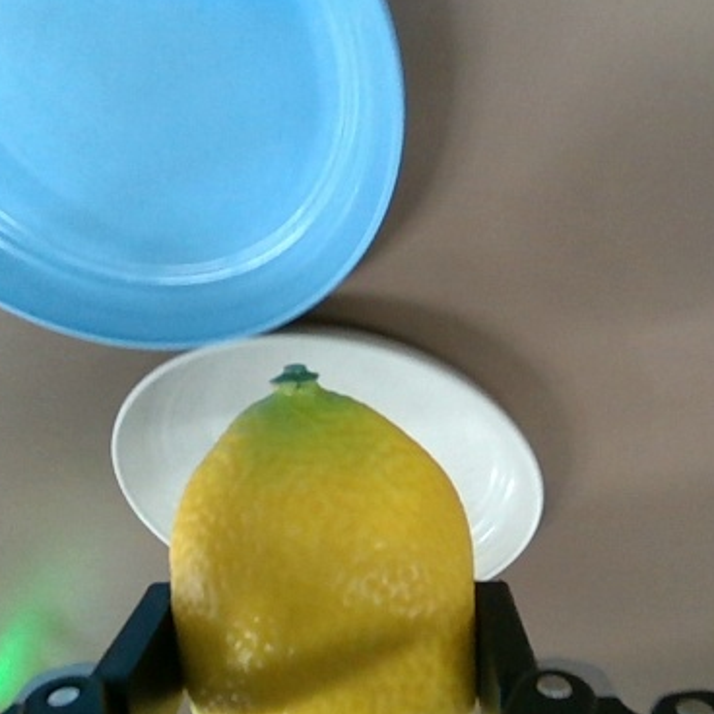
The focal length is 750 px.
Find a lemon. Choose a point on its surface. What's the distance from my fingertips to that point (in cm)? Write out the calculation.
Where the fingertips would meet: pixel (329, 610), depth ≈ 16.4 cm
Lemon: pixel (321, 532), depth ≈ 13.4 cm
Forward = object depth - fingertip depth = 13.4 - 16.4 = -3.0 cm
Right of the fingertips ≈ 0.0 cm
Down from the fingertips ≈ -2.5 cm
Distance = √(forward² + right² + down²) = √((-3.0)² + 0.0² + (-2.5)²) = 3.9 cm
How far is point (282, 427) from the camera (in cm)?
14.9
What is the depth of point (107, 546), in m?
0.44
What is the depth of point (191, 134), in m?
0.25
